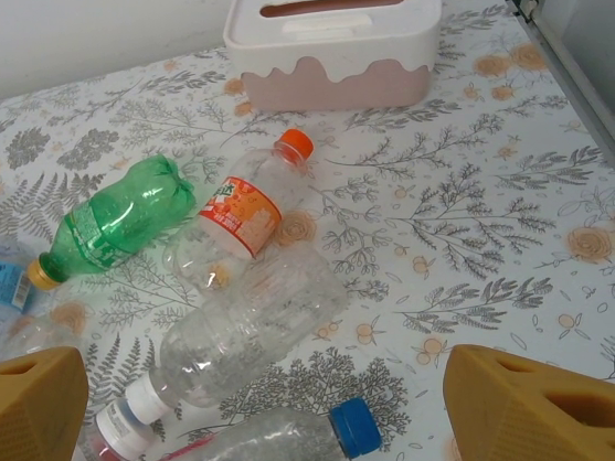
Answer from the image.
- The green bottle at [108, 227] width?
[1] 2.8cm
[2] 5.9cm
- 2
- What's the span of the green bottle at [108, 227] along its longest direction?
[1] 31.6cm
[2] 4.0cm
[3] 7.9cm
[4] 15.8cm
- 4
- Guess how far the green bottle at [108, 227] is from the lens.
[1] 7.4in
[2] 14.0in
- 2
